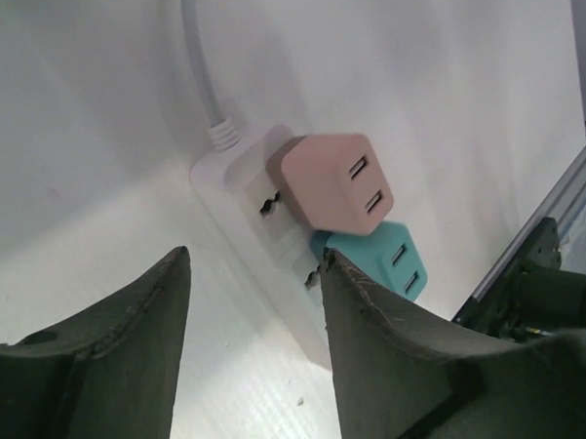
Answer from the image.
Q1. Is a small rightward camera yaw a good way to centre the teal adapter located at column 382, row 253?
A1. yes

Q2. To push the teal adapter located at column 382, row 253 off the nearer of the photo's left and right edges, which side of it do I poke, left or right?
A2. left

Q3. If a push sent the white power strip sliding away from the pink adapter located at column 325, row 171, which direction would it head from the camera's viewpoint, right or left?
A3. left

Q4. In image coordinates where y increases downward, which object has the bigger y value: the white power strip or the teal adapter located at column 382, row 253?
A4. the teal adapter

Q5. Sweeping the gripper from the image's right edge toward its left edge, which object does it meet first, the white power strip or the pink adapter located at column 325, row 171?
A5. the pink adapter

